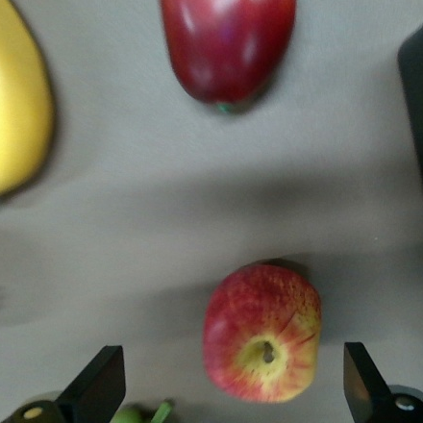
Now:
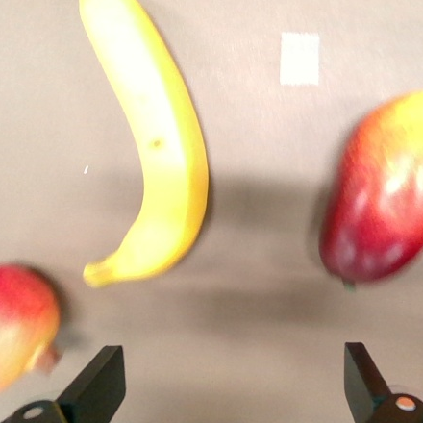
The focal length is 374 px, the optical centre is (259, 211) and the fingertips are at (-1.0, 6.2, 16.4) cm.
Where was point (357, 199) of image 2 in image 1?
[182, 15]
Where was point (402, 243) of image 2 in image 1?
[254, 30]
